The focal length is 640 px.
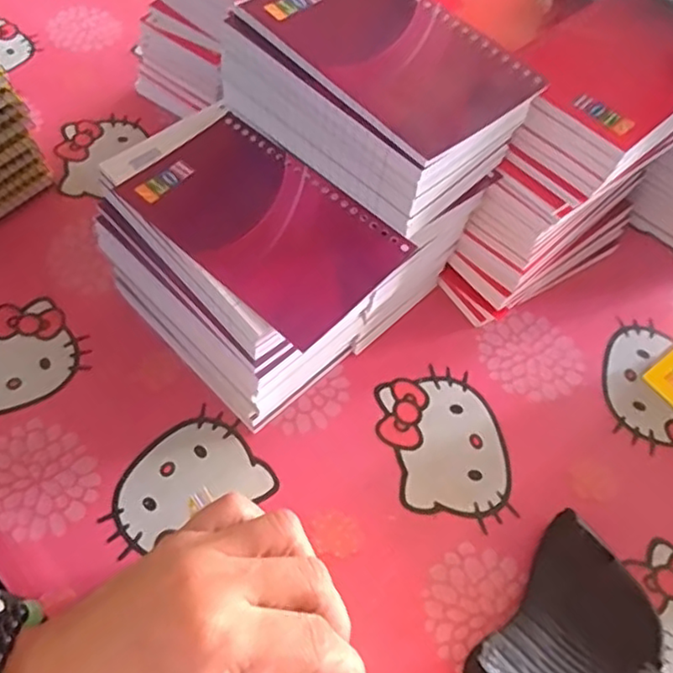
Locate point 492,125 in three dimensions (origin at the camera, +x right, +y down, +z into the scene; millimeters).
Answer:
(67, -91, 275)

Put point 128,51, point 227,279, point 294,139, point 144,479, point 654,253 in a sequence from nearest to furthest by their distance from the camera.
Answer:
point 227,279 < point 294,139 < point 144,479 < point 654,253 < point 128,51

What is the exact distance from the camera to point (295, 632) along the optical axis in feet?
0.724

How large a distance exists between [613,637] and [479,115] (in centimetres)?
25.0

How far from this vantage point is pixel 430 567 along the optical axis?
13.52 inches

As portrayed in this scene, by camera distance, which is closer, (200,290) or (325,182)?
(200,290)

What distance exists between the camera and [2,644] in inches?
8.72

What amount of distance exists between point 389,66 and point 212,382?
0.184 m

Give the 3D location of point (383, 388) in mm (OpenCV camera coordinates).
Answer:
(28, 31, 392)

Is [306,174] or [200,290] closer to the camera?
[200,290]

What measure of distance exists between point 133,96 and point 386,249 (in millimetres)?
320

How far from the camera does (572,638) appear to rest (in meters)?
0.319

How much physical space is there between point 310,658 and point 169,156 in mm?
237

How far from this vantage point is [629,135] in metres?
0.309

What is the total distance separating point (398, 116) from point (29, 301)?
10.42 inches

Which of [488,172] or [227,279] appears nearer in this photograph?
[227,279]

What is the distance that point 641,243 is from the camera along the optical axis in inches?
18.65

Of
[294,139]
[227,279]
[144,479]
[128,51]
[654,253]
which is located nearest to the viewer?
[227,279]

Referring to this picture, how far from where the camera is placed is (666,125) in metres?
0.322

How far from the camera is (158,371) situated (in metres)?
0.382

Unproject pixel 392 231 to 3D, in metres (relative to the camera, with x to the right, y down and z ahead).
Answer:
(0.026, -0.051, 0.304)

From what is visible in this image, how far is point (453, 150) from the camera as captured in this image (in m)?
0.268

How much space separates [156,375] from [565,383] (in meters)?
0.252
